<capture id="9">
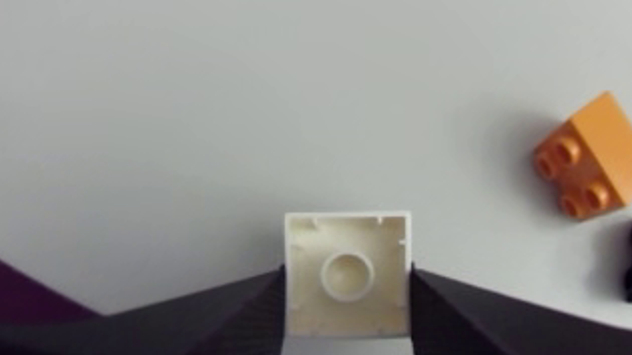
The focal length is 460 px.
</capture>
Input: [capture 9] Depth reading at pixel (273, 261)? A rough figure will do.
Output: ~6 in
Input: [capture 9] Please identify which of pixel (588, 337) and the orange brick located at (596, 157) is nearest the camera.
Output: pixel (588, 337)
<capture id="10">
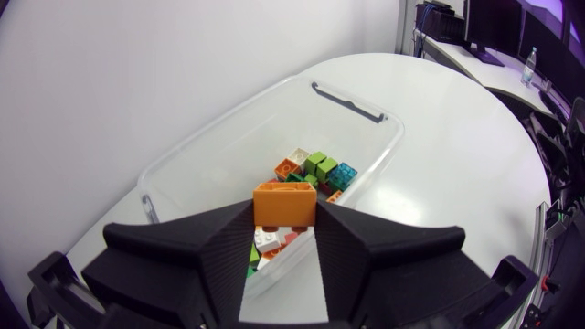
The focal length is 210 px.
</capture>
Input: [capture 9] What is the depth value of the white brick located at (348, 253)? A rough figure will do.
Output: ~4 in
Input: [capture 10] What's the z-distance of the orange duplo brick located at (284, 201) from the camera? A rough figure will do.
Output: ~4 in
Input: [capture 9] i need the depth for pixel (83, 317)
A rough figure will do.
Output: ~6 in
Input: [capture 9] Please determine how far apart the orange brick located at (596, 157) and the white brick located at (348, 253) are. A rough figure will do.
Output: ~3 in
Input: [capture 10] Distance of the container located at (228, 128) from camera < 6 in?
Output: no
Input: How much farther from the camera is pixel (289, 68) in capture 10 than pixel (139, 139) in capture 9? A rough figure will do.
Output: 20 in
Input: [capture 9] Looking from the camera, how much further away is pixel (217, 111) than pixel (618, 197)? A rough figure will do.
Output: ~2 in
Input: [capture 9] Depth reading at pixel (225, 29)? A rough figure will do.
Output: ~7 in
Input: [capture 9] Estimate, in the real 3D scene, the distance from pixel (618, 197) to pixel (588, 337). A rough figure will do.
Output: ~3 in
